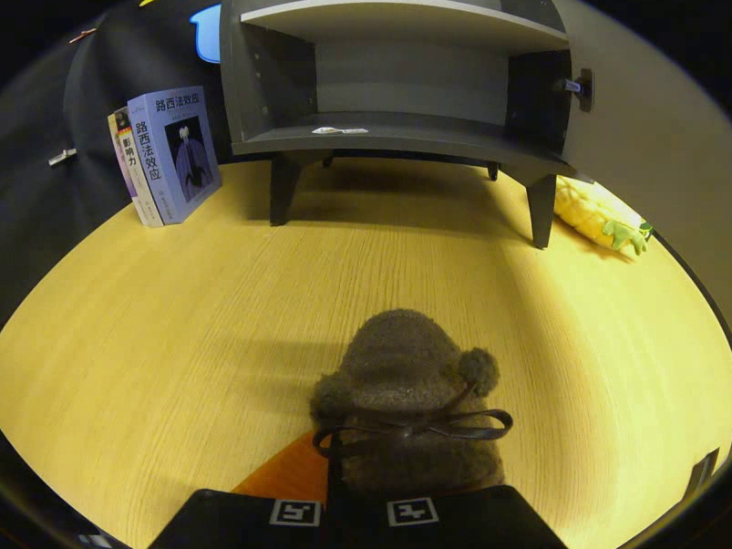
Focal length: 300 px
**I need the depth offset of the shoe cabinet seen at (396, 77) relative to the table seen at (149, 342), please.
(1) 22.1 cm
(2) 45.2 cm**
1

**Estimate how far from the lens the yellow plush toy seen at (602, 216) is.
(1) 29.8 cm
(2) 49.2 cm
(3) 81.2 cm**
1

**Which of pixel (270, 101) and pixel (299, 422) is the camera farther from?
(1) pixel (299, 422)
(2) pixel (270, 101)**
2

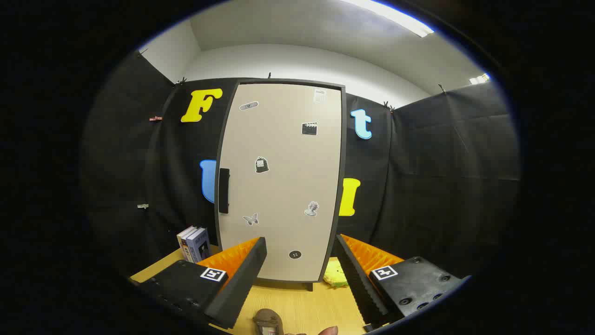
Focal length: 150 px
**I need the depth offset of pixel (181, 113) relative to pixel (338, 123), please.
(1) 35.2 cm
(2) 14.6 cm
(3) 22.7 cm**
1

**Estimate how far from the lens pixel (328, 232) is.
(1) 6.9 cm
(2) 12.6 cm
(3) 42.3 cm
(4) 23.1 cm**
3

